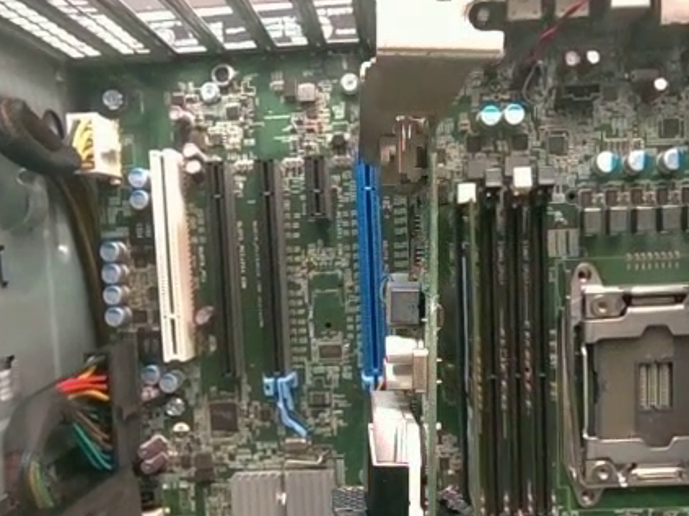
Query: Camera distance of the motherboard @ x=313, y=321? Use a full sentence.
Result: The motherboard @ x=313, y=321 sits 10.7 inches from the camera.
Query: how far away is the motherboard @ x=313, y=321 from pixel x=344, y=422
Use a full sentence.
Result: The real-world distance between pixel x=344, y=422 and the motherboard @ x=313, y=321 is approximately 1.8 inches.
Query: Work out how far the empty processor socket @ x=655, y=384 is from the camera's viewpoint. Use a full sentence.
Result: From the lens, the empty processor socket @ x=655, y=384 is about 10.1 inches away.
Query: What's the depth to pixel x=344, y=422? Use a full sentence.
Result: Pixel x=344, y=422 lies at roughly 10.6 inches from the camera.
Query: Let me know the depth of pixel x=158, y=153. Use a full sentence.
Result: In camera coordinates, pixel x=158, y=153 has a depth of 10.4 inches.
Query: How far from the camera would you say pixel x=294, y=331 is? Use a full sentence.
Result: By my estimate, pixel x=294, y=331 is 10.7 inches from the camera.
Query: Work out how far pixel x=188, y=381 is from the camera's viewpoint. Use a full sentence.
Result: The depth at pixel x=188, y=381 is 10.8 inches.
